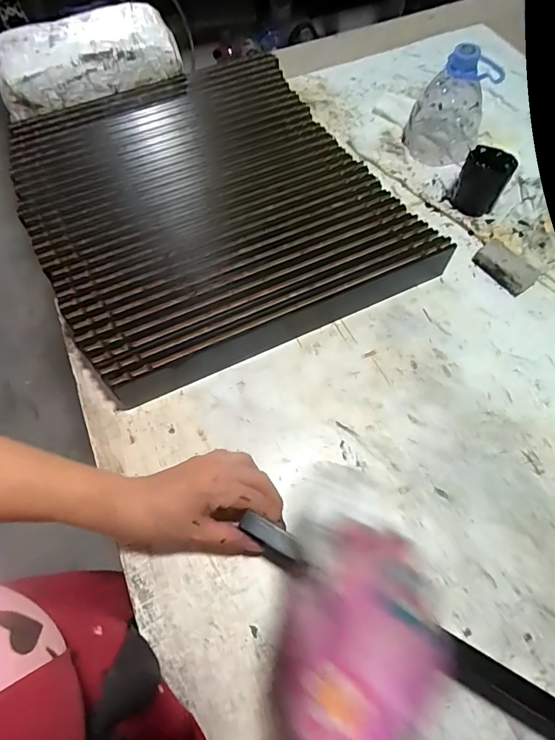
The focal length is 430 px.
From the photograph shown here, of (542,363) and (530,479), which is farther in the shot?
(542,363)

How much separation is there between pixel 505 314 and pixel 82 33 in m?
0.684

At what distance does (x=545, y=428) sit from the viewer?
1.423ft

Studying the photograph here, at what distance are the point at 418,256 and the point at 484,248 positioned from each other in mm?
110

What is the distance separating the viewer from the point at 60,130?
59.2 centimetres

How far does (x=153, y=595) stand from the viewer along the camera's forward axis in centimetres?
36.5

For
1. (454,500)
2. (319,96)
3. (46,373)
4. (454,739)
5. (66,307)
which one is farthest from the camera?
(46,373)

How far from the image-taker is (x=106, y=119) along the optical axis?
1.952 feet

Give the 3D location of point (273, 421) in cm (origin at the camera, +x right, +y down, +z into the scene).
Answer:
(-0.4, 5.3, 43.7)

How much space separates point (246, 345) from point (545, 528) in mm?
329

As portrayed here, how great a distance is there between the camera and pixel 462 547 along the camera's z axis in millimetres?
383

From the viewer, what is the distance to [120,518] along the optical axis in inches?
12.92

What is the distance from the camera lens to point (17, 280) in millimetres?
1841

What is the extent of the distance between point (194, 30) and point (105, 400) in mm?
1643

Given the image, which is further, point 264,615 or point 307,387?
point 307,387

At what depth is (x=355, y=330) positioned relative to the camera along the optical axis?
48.6 cm

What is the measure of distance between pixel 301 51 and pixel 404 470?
29.88 inches

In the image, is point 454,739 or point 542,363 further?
point 542,363

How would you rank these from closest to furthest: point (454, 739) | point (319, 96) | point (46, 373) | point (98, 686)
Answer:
point (98, 686) → point (454, 739) → point (319, 96) → point (46, 373)

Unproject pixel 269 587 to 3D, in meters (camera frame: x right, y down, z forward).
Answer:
(-0.007, 0.187, 0.367)

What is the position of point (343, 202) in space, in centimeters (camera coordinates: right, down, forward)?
(7.9, -20.0, 50.8)

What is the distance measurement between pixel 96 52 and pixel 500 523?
0.763 m

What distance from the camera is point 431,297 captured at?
20.03 inches
